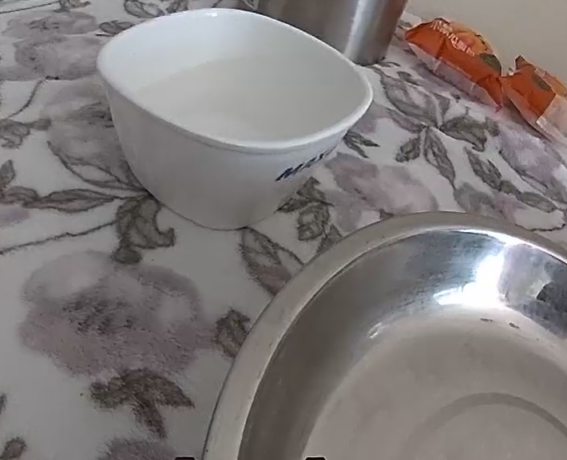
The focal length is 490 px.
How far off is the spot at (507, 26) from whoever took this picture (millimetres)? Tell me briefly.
Along the camera's viewing axis, the spot at (507, 26) is 480 millimetres out.
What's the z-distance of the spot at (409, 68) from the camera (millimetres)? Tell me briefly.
In camera coordinates, the spot at (409, 68) has a depth of 388 millimetres.
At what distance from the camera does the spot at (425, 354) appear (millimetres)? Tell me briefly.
The distance from the camera to the spot at (425, 354) is 170 millimetres.
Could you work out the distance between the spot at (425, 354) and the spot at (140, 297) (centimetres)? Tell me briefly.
The straight-line distance between the spot at (425, 354) and the spot at (140, 297) is 11 centimetres.
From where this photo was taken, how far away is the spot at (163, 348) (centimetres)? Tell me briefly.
From the viewpoint of this photo, the spot at (163, 348) is 18 centimetres away.
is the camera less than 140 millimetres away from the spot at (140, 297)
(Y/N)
N
